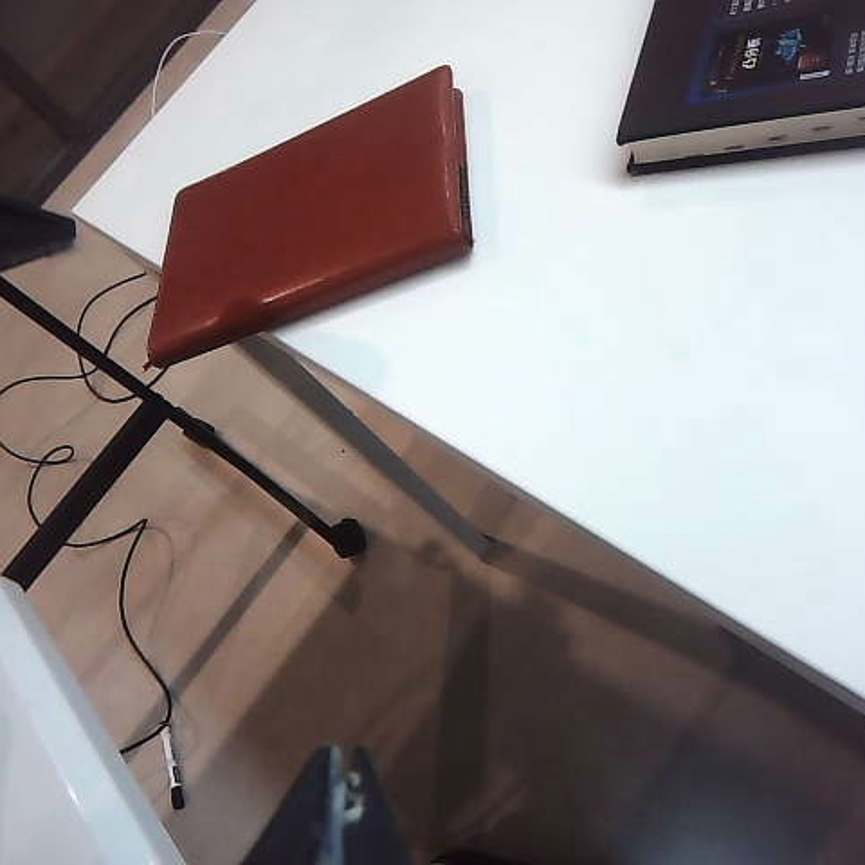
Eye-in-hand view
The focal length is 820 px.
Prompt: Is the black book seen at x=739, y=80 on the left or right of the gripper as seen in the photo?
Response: right

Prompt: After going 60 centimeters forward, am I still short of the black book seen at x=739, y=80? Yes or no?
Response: no

